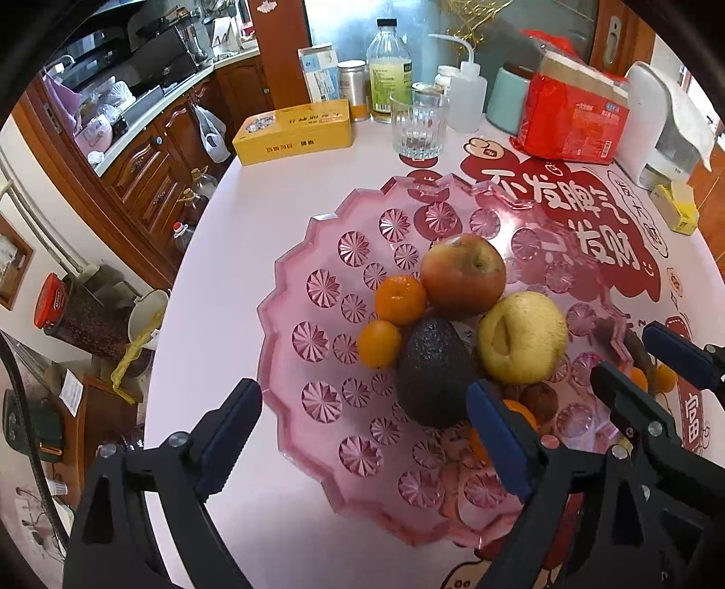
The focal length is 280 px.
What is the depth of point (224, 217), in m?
0.322
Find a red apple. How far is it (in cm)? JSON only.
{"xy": [462, 274], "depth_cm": 18.7}
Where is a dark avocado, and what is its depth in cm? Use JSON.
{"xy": [433, 372], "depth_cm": 16.1}
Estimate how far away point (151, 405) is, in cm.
21.5
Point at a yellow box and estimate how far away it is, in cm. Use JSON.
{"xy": [295, 132], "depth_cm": 34.0}
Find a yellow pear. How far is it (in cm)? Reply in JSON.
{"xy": [521, 342], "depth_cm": 15.5}
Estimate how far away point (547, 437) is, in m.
0.068
